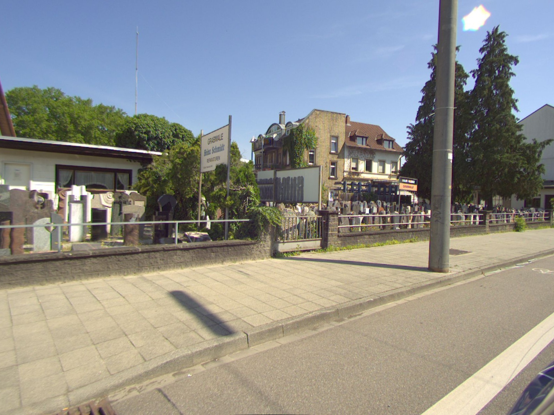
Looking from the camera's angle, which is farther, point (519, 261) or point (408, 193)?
point (408, 193)

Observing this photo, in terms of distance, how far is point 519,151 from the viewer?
1022 inches

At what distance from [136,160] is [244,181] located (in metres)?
4.63

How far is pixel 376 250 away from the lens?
9.27 m

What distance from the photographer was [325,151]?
42.6 m

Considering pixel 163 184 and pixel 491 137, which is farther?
pixel 491 137

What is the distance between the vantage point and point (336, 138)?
43151 mm

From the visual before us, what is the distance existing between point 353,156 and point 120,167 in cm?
3373

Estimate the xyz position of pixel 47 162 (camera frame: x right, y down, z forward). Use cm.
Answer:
(-950, -181, 1411)

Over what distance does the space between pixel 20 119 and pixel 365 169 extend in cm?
6540

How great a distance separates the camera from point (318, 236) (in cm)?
871

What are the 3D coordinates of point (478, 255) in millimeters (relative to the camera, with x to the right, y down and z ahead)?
(5447, 1255, 9369)

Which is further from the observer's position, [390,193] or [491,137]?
[390,193]

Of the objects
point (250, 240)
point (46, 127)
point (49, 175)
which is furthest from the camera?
point (46, 127)

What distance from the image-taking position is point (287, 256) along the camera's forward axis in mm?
7724

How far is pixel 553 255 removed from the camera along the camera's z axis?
10.8 m

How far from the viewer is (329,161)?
45457 millimetres

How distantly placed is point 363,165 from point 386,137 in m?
4.71

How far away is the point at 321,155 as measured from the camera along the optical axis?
42272mm

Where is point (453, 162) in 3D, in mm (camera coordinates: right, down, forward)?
(15277, -3762, 29937)

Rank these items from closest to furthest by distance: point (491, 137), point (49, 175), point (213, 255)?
1. point (213, 255)
2. point (49, 175)
3. point (491, 137)

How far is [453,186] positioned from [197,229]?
26.7 metres

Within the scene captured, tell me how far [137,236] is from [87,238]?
4.50ft
